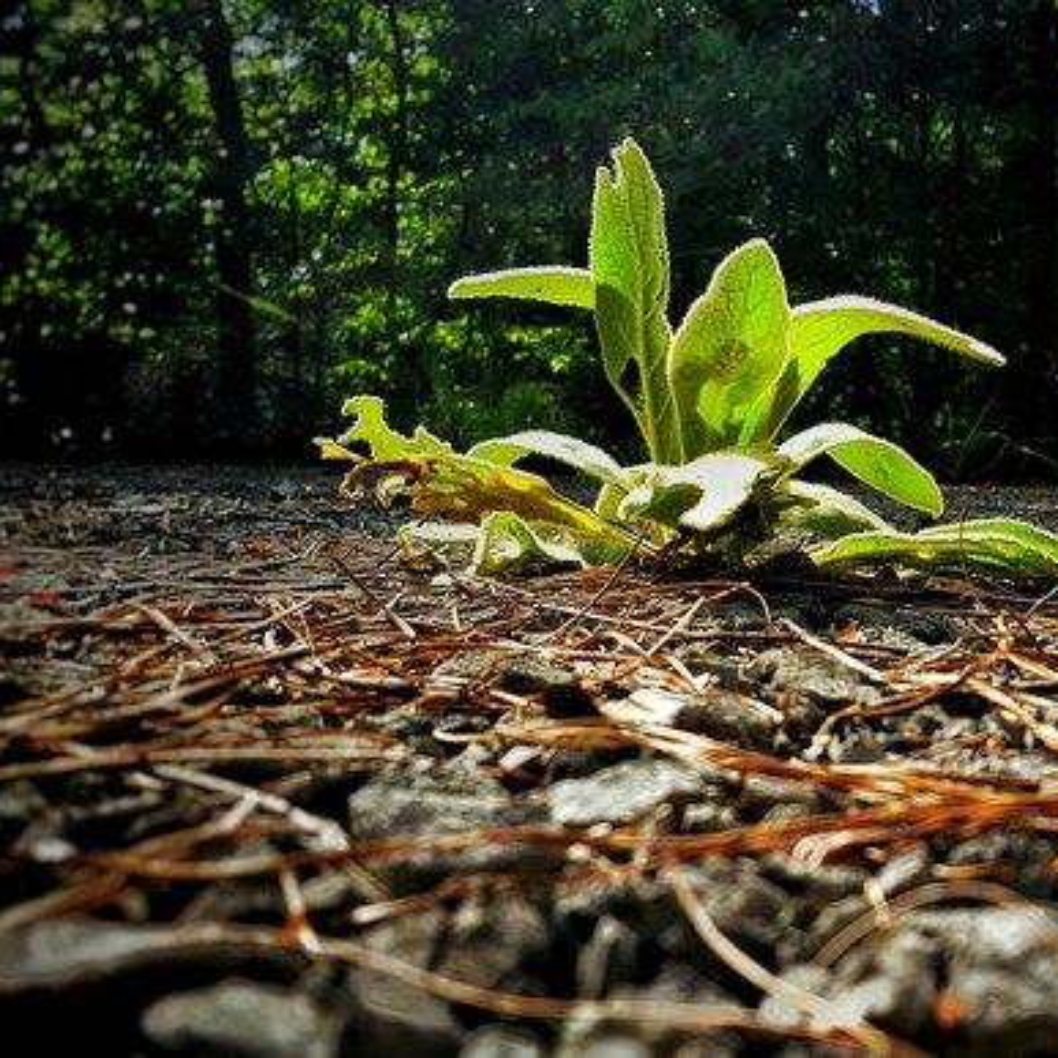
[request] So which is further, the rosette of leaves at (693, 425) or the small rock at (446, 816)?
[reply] The rosette of leaves.
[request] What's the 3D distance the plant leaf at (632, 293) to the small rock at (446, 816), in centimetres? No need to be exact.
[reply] About 23 cm.
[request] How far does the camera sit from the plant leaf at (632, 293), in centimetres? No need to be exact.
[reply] About 43 cm.
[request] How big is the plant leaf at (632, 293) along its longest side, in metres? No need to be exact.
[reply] About 0.10 m.
